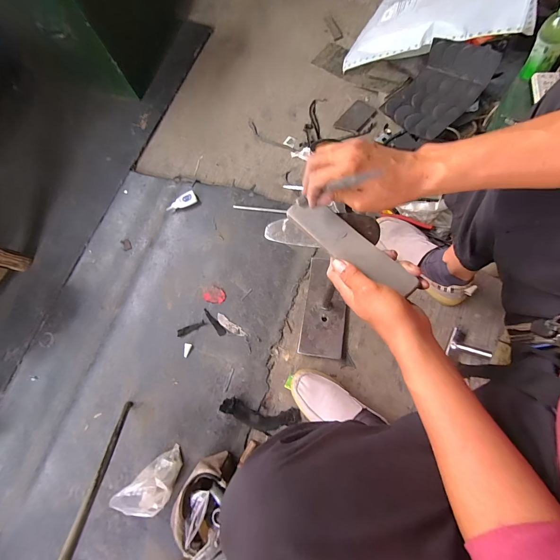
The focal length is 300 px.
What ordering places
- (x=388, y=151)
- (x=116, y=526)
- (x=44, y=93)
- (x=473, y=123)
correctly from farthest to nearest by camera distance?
(x=44, y=93)
(x=473, y=123)
(x=116, y=526)
(x=388, y=151)

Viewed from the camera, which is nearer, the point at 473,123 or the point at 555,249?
the point at 555,249

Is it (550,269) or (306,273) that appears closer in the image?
(550,269)

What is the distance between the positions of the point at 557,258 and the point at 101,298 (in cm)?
90.1

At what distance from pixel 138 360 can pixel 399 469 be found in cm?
62.6

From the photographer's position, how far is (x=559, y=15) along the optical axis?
23.30 inches

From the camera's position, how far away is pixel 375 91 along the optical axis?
0.886 metres

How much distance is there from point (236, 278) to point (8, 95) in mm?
957

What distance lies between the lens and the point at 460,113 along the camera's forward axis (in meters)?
0.749

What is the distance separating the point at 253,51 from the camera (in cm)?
98.3

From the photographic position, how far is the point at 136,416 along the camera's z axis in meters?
0.674

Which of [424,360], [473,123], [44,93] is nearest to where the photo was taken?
[424,360]

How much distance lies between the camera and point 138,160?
897 mm

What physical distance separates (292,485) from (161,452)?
1.720ft

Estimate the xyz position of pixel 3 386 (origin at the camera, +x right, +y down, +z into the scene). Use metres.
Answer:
(-0.659, 0.254, 0.709)

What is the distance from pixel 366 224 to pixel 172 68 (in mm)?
919

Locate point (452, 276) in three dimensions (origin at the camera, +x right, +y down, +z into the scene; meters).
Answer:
(0.352, -0.007, 0.607)

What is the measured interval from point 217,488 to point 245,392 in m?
0.183

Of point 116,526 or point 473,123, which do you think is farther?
point 473,123

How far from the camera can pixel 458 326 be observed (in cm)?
66.9

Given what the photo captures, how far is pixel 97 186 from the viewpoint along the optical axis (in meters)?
0.859

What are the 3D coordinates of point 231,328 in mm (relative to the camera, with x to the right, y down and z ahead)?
(-118, 118, 722)

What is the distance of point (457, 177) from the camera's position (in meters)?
0.312
